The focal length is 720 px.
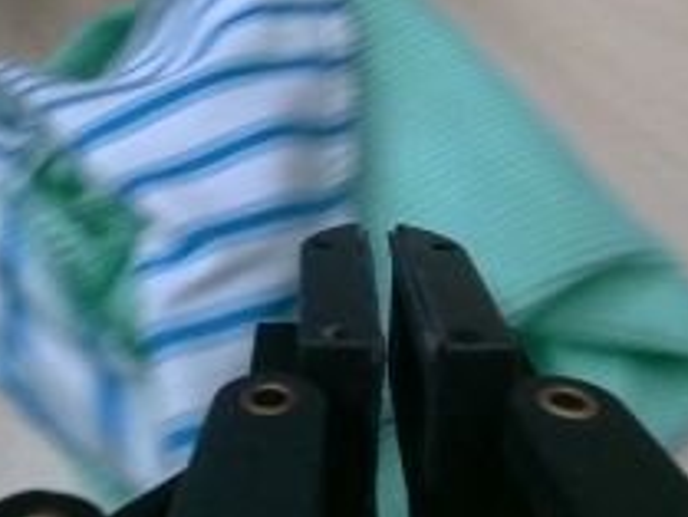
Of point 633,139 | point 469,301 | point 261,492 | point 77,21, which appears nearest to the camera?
point 261,492

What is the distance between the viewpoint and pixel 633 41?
0.618 ft

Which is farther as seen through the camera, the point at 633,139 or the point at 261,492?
the point at 633,139

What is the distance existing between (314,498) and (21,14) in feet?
0.739

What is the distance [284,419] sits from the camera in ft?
0.212

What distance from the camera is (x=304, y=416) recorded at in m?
0.065

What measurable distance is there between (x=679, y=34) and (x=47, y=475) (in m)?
0.184

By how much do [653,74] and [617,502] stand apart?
0.154 metres

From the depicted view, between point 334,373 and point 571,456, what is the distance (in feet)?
0.077

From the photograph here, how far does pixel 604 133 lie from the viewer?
175 mm

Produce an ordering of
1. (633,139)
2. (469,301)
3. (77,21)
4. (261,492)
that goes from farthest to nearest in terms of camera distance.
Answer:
(77,21) → (633,139) → (469,301) → (261,492)

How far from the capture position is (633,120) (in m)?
0.176

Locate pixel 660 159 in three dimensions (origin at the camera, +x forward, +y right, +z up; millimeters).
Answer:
(169, 73, 23)

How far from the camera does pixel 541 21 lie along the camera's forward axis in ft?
0.643

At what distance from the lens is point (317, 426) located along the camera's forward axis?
0.063 metres

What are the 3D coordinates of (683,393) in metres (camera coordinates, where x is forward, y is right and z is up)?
(0.122, 0.056, -0.022)

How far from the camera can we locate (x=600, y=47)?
188 mm

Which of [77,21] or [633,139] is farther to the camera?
[77,21]

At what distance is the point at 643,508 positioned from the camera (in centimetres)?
5.4

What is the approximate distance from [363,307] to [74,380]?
0.207 ft

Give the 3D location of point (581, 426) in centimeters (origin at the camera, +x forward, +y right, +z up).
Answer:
(6.4, 2.1, -1.5)

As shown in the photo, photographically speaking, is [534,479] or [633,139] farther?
[633,139]

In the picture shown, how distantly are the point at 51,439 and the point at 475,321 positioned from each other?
0.105 m
